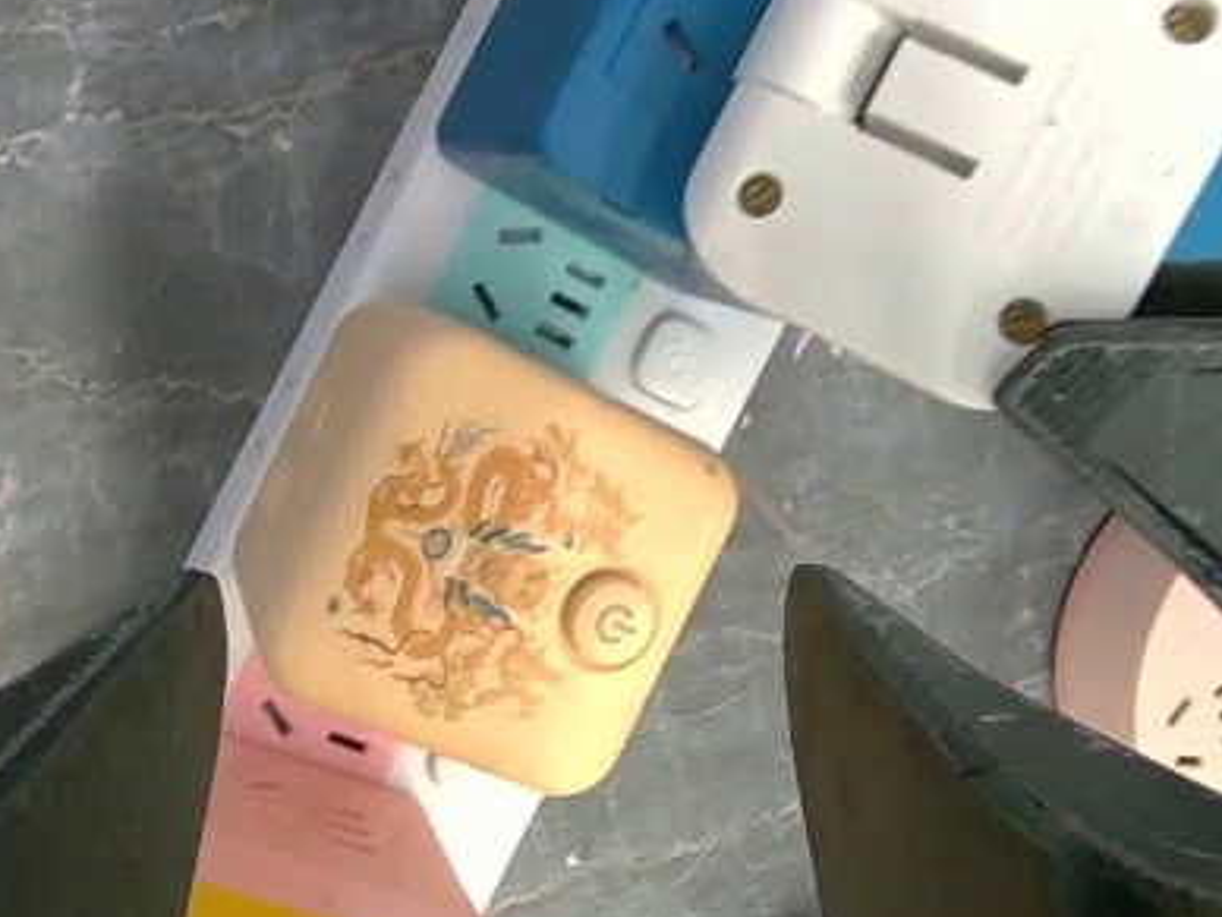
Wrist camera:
pixel of the tan cube: (483, 540)
white plug position in the image: (987, 99)
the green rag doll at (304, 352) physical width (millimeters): Not in view.
